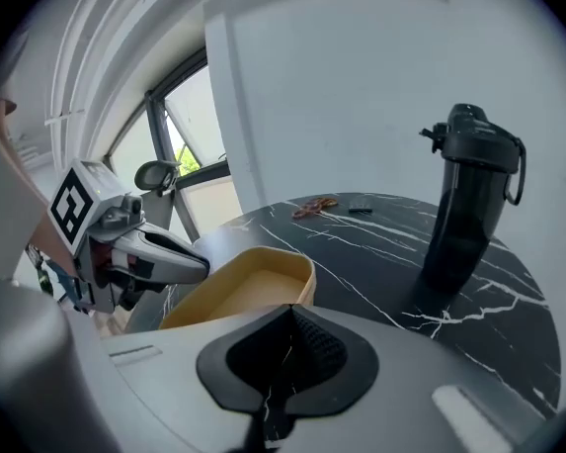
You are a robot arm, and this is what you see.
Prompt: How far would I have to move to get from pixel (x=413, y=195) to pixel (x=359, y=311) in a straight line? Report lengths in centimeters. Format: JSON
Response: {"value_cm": 56.2}

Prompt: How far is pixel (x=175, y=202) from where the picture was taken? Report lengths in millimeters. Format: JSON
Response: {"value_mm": 1203}

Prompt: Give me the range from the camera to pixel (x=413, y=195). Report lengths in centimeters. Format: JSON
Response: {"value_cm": 45.6}

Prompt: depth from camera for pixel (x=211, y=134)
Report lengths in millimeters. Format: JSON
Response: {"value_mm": 1104}

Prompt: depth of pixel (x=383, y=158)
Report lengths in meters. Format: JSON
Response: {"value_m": 0.447}

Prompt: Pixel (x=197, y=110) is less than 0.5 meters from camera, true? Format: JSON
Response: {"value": false}

